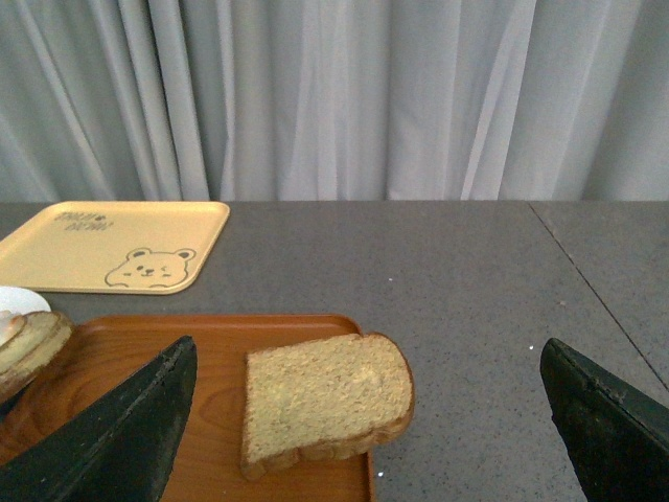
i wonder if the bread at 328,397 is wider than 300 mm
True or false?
False.
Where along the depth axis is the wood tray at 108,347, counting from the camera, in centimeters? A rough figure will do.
43
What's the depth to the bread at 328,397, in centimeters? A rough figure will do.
35
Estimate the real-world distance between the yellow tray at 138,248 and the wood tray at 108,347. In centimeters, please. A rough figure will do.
19
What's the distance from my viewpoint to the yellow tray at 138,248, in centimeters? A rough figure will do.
59
